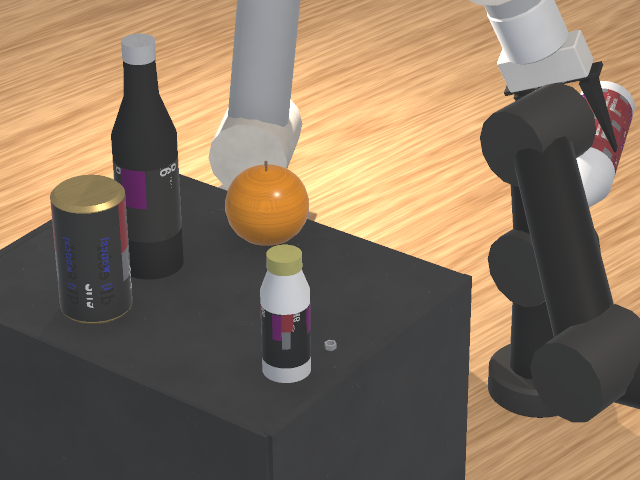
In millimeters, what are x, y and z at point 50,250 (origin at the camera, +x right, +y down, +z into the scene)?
(-259, 10, 1872)

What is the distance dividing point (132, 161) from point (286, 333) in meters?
0.235

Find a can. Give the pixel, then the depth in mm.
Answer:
(91, 248), 1713 mm

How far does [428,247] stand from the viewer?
2.346 meters

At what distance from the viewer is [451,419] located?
1876mm

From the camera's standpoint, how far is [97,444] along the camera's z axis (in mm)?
1750

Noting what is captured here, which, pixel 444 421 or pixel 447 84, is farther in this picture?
pixel 447 84

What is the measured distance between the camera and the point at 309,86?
273.1cm

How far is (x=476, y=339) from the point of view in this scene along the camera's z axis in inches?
85.49

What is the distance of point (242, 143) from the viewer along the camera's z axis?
2289 millimetres

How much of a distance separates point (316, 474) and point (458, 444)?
0.258 meters

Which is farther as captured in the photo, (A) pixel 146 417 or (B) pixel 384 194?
(B) pixel 384 194

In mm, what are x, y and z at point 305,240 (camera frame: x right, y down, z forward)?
(-14, 0, 1883)

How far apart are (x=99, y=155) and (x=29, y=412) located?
32.00 inches

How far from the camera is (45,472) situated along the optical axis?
1817 millimetres

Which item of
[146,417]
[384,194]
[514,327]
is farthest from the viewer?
[384,194]

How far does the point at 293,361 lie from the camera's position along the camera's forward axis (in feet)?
5.461

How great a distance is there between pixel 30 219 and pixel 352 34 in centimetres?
67.9
